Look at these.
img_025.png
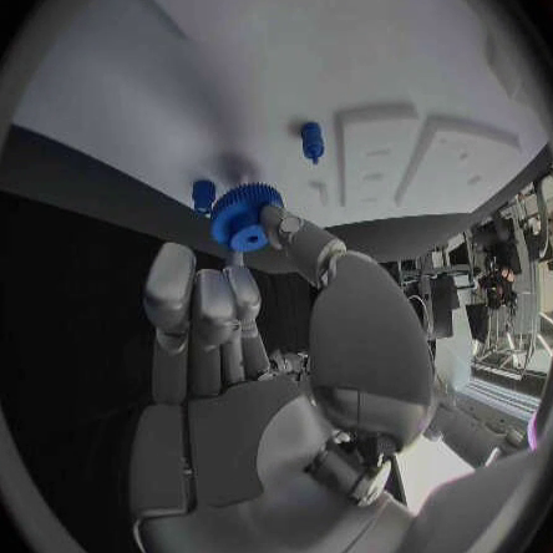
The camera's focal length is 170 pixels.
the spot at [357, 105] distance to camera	2.9 inches.
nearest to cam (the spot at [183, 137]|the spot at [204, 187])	The spot at [183, 137].
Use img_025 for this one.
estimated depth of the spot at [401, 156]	3.9 inches.
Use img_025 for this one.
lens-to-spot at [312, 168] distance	5.2 inches.
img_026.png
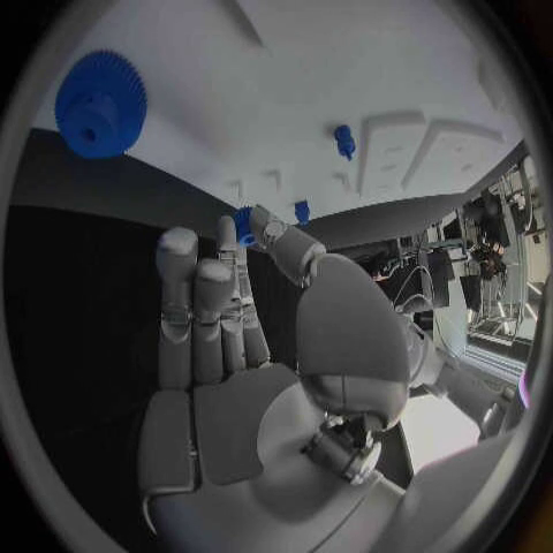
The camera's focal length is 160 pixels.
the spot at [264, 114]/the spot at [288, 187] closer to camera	The spot at [264, 114].
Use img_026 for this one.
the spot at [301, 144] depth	4.4 inches.
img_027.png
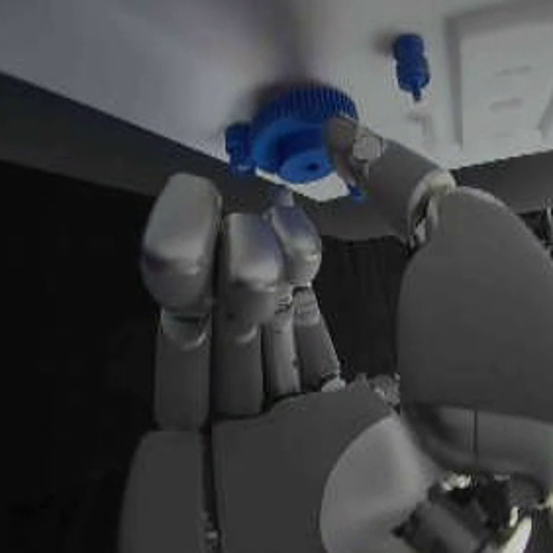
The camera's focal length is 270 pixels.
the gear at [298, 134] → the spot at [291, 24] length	1.9 inches.
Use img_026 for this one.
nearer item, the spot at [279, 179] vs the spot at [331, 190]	The spot at [279, 179].
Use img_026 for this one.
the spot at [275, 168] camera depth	5.5 inches.
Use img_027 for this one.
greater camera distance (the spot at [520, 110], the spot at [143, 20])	The spot at [520, 110].
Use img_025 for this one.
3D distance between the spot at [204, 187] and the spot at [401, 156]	6.6 inches.
